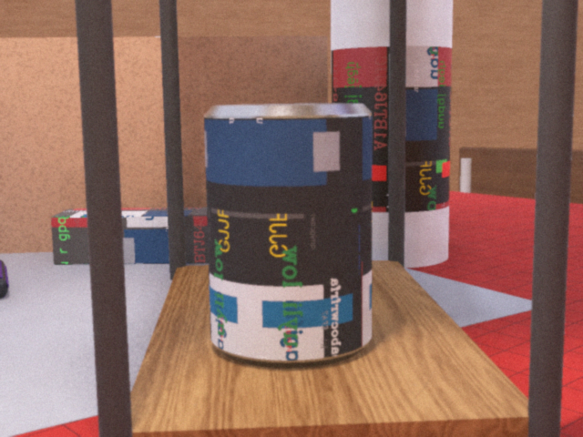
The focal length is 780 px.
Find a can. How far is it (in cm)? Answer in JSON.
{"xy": [290, 231], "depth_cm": 31.7}
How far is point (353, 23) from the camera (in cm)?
54.3
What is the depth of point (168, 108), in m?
0.512
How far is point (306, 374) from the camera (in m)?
0.323
